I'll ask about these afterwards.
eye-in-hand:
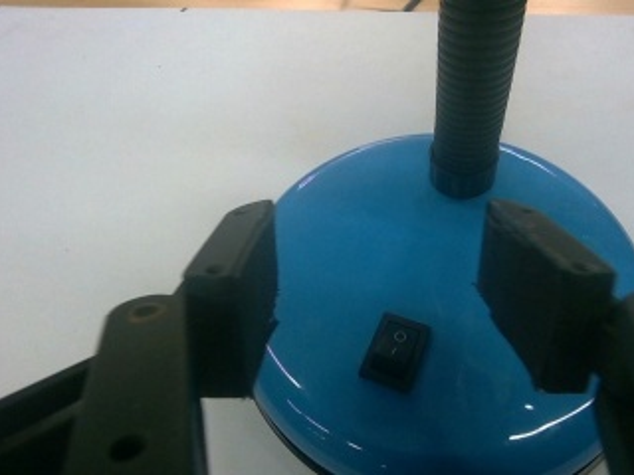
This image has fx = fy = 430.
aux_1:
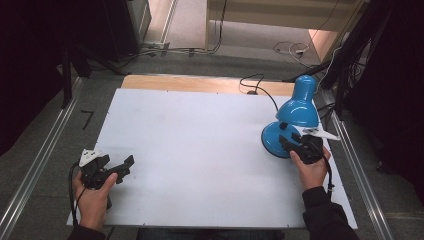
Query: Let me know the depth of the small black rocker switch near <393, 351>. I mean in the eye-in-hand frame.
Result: 12.5 centimetres
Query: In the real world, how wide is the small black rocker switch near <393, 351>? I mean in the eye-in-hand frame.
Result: 1.5 centimetres
